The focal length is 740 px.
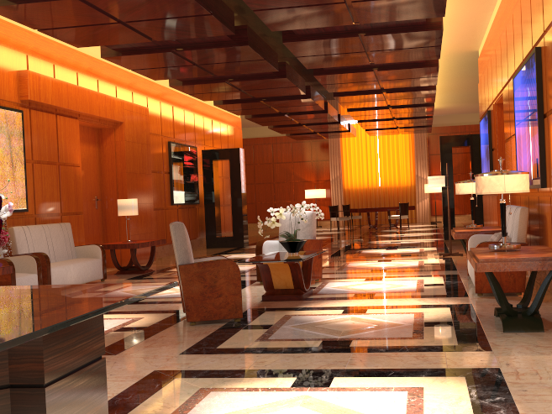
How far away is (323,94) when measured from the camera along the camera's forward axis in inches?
854

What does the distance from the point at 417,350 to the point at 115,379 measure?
6.94 ft

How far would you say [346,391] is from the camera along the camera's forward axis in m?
4.29

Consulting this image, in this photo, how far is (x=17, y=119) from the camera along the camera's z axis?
10.6 m

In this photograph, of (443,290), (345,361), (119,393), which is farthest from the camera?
(443,290)

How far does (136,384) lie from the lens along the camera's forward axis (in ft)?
15.6

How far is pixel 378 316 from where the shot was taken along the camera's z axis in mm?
6941

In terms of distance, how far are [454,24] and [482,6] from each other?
1270mm

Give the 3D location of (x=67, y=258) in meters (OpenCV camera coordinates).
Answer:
(-3.10, 0.76, 11.17)

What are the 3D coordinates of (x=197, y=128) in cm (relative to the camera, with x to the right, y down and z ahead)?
(-202, -200, 1915)

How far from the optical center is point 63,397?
9.31 ft

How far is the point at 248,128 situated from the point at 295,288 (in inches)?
888

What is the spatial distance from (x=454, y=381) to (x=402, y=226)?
74.6 ft

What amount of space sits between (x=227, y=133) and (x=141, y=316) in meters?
14.8

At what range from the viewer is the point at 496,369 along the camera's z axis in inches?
183

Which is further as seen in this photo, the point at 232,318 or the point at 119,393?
the point at 232,318

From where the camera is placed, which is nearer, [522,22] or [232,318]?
[232,318]

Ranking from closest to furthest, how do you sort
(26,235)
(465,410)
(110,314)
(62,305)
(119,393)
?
1. (62,305)
2. (465,410)
3. (119,393)
4. (110,314)
5. (26,235)

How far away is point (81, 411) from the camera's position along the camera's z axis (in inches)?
117

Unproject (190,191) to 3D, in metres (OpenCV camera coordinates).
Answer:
(-2.08, -0.39, 18.21)

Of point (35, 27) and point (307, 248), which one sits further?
point (307, 248)

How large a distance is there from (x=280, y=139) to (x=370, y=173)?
395 cm

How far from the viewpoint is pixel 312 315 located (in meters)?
7.19
